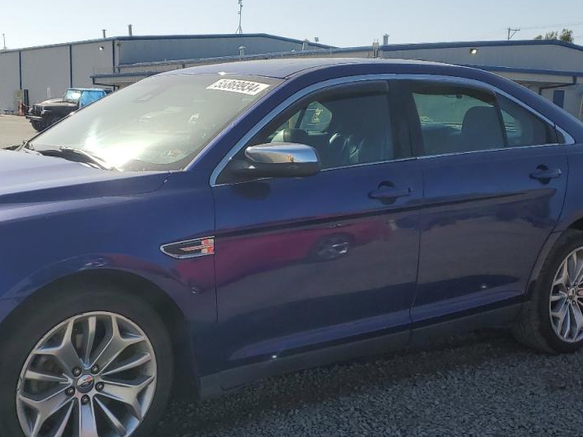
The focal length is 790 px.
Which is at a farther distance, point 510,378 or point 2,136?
point 2,136

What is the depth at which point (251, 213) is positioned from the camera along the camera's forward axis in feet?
11.1

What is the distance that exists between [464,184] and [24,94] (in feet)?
225

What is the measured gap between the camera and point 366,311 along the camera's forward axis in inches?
151

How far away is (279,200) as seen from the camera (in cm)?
349

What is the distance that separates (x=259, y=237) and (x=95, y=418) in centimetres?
102

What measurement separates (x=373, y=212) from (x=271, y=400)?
3.51ft

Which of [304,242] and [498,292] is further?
[498,292]

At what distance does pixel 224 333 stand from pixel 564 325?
7.89 feet

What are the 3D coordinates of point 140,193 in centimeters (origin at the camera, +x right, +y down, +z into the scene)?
(-61, -10, 318)

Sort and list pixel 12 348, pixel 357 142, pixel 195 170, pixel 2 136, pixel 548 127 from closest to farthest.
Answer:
pixel 12 348
pixel 195 170
pixel 357 142
pixel 548 127
pixel 2 136

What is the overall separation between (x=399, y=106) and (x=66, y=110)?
22707 mm

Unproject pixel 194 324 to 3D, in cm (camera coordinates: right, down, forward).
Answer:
(-40, 44, 324)

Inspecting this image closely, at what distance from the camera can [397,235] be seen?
12.8 feet

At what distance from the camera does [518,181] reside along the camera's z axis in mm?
4493

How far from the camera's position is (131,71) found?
51.9 meters

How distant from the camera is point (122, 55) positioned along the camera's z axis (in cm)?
5571

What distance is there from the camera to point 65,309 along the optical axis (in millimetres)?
2893

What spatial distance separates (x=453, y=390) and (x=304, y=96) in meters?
1.72

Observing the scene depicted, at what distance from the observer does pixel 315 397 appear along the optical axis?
4016mm

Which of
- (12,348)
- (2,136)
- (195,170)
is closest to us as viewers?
(12,348)

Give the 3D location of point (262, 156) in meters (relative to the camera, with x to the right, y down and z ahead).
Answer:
(-0.12, -0.26, 3.35)

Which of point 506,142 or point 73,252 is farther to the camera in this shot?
point 506,142
